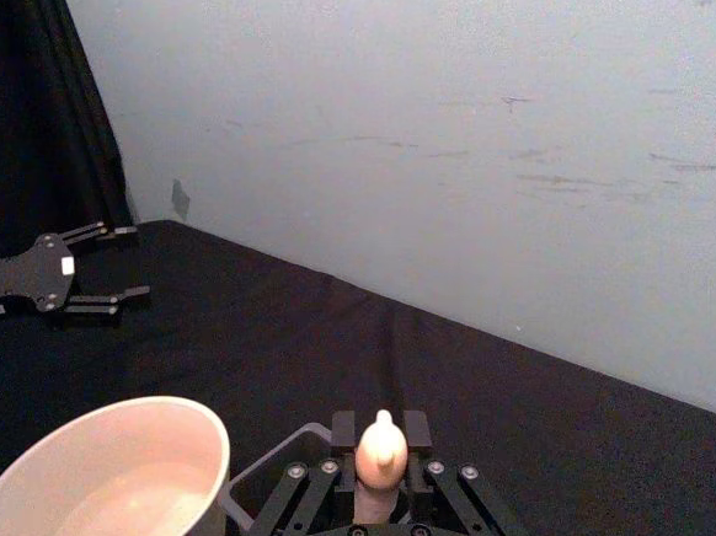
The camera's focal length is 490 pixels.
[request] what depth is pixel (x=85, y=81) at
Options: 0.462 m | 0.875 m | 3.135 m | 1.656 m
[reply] 0.875 m
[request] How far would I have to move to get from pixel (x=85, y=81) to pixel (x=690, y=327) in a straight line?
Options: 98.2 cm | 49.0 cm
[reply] 98.2 cm
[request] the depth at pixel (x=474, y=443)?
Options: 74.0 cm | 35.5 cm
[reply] 35.5 cm
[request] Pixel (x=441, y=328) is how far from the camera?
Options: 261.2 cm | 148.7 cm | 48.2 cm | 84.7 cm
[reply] 48.2 cm
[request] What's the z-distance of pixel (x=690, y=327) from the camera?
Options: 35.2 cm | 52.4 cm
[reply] 35.2 cm
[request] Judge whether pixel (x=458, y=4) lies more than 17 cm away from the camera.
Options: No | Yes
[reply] Yes
